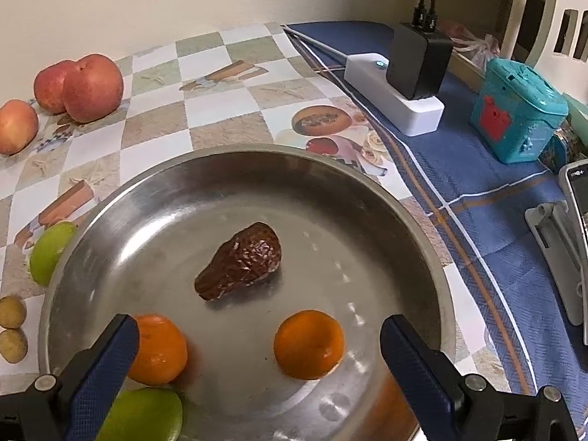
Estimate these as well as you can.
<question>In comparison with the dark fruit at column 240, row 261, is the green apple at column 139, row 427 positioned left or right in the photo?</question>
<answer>left</answer>
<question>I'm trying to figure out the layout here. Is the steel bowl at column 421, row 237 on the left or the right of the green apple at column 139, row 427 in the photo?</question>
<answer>right</answer>
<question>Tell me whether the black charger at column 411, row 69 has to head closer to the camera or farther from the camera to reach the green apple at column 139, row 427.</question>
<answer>closer</answer>
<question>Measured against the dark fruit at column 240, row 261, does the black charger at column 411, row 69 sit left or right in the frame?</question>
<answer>right</answer>
